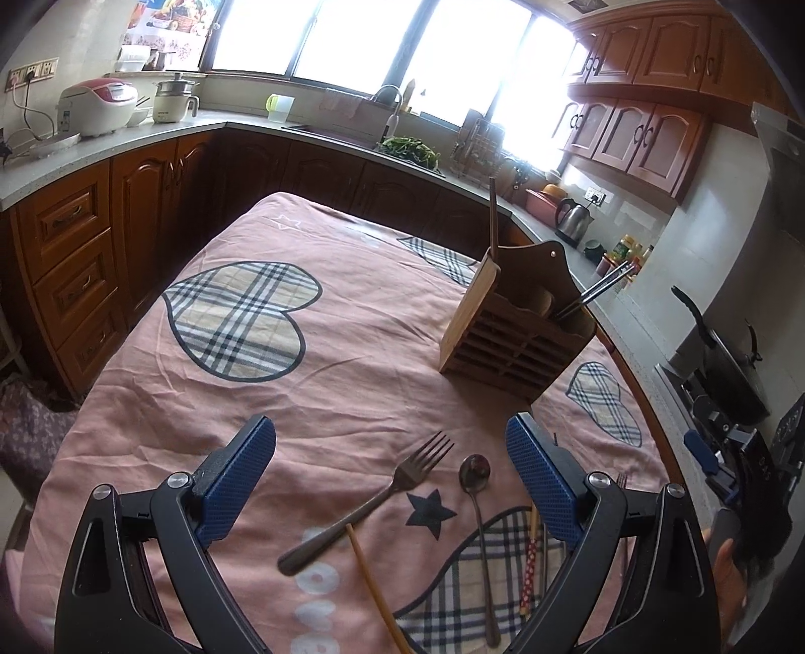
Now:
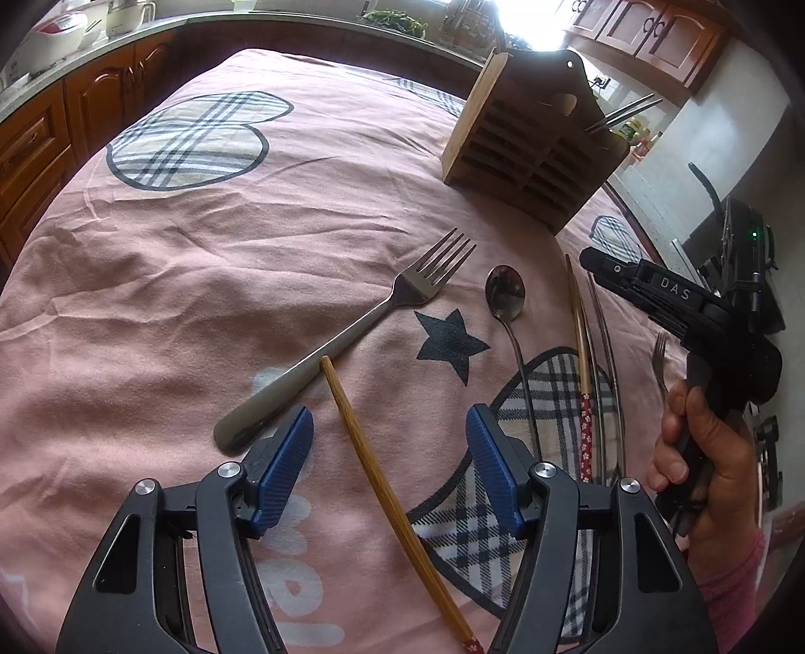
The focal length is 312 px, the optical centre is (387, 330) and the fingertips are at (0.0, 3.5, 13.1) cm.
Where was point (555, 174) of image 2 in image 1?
[530, 361]
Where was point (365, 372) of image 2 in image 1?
[372, 533]
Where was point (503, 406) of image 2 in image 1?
[463, 552]
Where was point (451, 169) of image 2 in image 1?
[446, 362]
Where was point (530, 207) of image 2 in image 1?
[509, 386]
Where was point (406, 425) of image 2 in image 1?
[395, 564]
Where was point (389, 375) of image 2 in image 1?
[387, 535]
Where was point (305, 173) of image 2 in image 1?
[333, 376]
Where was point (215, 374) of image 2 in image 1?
[278, 528]
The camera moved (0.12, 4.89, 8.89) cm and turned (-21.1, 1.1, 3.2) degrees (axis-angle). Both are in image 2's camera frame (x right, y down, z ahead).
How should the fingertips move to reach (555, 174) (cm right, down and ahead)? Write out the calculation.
Match in image 1: (530, 361)
Lens distortion: too large to triangulate
Depth by eye: about 22.6 cm
Right of the camera: about 15.2 cm
Down from the camera: about -14.1 cm
Offset = (right, down, depth) - fingertips = (15.2, -14.1, 22.6) - (0.0, 3.5, 13.1) = (15.2, -17.6, 9.5) cm
Between the fingers? no
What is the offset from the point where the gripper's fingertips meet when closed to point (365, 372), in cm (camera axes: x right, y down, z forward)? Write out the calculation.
Match in image 1: (372, 533)
Lens distortion: too large to triangulate
Depth by eye: about 13.5 cm
Right of the camera = (x - centre x) * depth / focal length = (365 - 387) * 13.5 / 312 = -1.0 cm
Down from the camera = (y - centre y) * depth / focal length = (372 - 330) * 13.5 / 312 = 1.8 cm
Offset = (right, down, depth) - fingertips = (-1.0, 1.8, 13.5) - (0.0, 3.5, 13.1) = (-1.0, -1.7, 0.4) cm
Between the fingers? maybe
